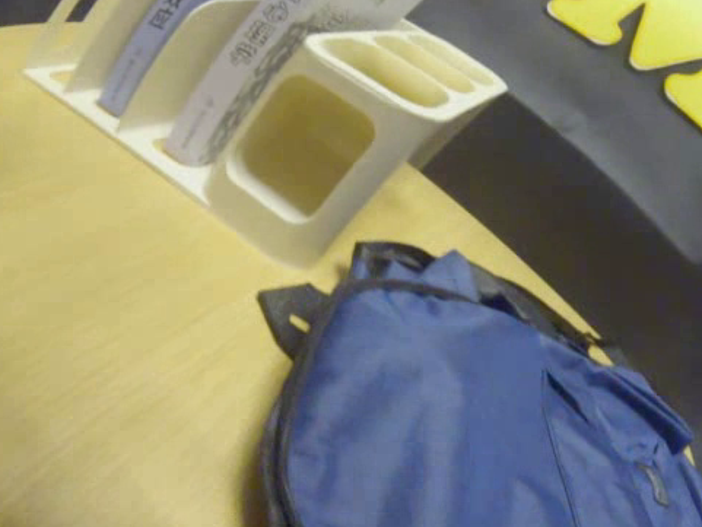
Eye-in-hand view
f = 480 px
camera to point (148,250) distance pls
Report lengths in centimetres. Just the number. 28.0
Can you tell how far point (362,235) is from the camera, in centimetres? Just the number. 49.0
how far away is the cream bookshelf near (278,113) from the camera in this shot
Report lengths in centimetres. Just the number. 30.5
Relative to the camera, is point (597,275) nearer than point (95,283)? no
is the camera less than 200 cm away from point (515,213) yes
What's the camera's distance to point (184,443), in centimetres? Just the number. 18.9
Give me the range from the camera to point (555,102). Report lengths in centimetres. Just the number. 65.5
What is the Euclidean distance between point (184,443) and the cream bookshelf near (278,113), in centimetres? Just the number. 23.2
